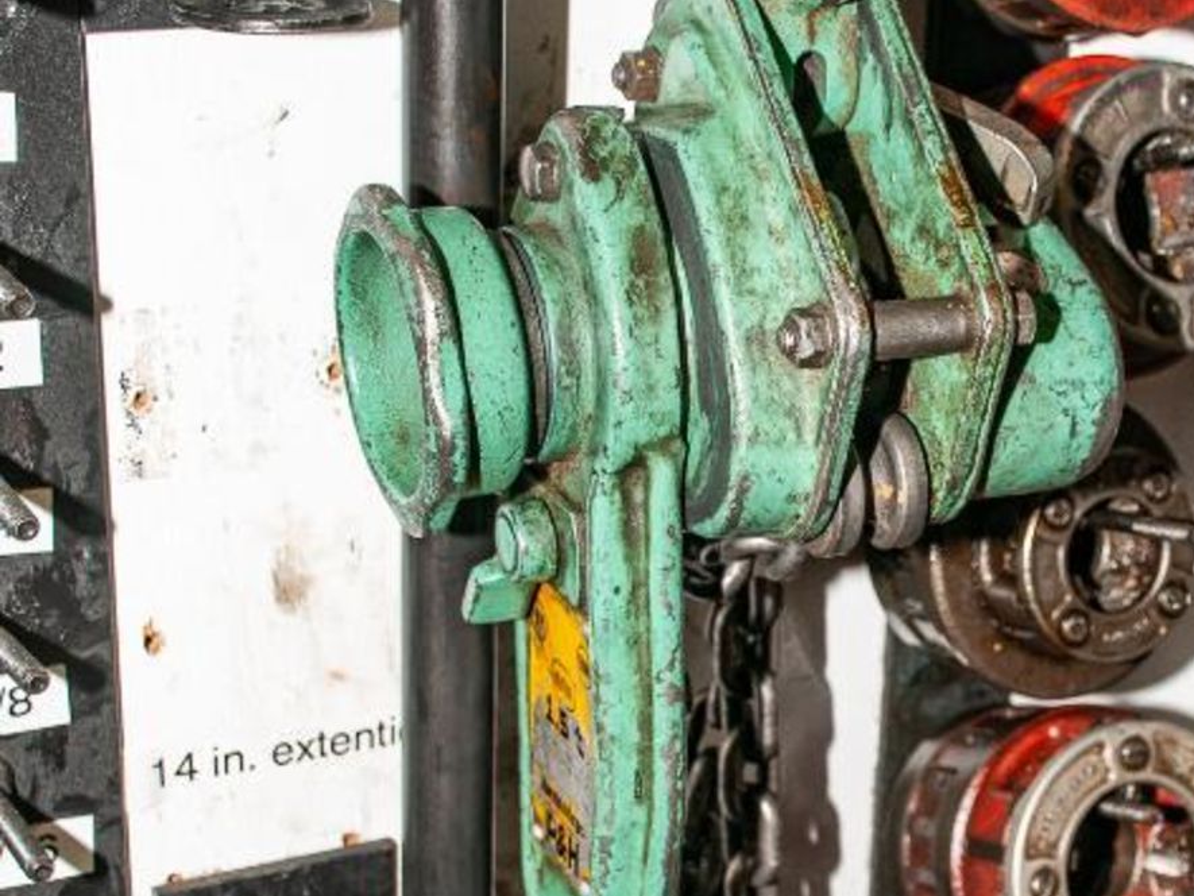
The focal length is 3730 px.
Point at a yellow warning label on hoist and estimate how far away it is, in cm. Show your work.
Position in the image: (560, 729)
Endpoints: (552, 589), (568, 873)
Size in pixels = sqrt((568 - 552)**2 + (873 - 589)**2) = 284 px
Physical size ~ 7.9 cm
Depth = focal length * physical size / size in pixels = 3730 * 7.9 / 284 = 103.8 cm
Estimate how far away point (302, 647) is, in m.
1.084
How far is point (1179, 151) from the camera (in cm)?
110.3
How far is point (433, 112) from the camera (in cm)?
100.3
